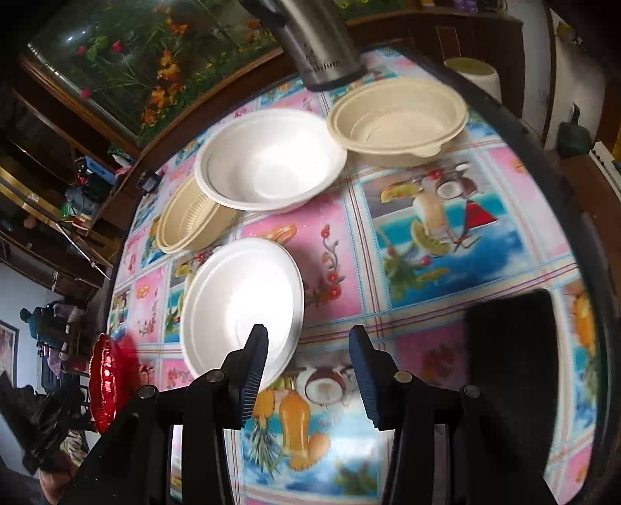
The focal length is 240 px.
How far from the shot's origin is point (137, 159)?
1.14 m

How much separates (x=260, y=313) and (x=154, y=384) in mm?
220

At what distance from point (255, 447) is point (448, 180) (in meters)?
0.30

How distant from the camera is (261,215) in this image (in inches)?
10.83

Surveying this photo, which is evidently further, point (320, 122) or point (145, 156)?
point (145, 156)

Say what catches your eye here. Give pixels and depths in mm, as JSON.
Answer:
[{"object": "desk", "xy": [446, 249], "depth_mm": 165}, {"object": "smooth white foam bowl", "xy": [241, 307], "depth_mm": 223}]

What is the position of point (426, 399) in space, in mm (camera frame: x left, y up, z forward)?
(-39, -42, 62)

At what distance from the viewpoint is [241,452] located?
171mm

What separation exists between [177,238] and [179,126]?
46.42 inches

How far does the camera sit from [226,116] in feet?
1.62

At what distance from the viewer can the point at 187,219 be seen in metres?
0.34

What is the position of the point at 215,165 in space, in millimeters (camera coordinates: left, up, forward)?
(97, 109, 223)

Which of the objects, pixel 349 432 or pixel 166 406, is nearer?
pixel 166 406

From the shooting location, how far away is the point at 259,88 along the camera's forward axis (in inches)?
37.05

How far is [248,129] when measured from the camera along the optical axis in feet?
0.80

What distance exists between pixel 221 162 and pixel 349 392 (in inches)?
9.91

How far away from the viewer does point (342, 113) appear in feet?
0.74

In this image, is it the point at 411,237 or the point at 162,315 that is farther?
the point at 162,315
